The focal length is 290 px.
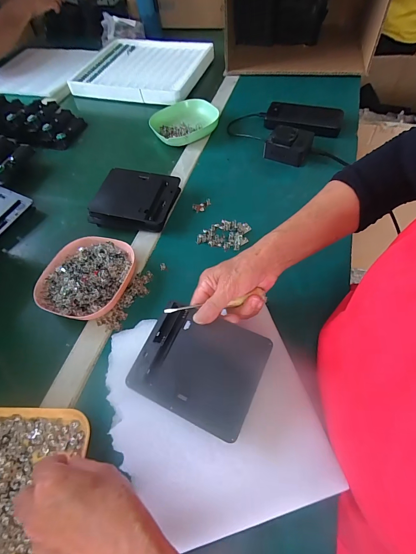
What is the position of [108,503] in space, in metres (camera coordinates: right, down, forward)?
(-0.073, 0.165, 0.211)

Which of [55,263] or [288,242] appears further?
[55,263]

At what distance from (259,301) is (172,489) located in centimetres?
21.4

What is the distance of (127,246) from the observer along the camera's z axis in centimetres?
44.9

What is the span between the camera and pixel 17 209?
0.517m

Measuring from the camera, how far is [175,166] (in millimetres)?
590

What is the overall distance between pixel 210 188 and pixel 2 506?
512 millimetres

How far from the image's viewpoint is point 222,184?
548 millimetres

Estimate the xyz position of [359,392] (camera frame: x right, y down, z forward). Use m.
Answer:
(0.134, 0.103, 0.262)

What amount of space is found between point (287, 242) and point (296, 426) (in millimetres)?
204

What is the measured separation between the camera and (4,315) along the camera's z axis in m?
0.437

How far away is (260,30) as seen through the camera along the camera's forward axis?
2.715 ft

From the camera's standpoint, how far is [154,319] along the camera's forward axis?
39.3 cm

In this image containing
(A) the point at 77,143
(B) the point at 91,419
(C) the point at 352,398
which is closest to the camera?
(C) the point at 352,398

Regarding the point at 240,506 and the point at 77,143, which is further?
the point at 77,143

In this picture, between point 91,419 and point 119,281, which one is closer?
point 91,419

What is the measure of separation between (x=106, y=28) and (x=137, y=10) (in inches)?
4.57

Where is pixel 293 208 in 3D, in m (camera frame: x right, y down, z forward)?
(0.145, -0.117, 0.502)

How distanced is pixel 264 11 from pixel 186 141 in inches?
19.29

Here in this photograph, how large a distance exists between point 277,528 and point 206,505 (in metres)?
0.067

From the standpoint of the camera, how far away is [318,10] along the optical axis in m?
0.772

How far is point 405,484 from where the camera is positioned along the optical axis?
20.4 centimetres

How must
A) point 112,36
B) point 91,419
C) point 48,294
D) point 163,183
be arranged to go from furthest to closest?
point 112,36 → point 163,183 → point 48,294 → point 91,419
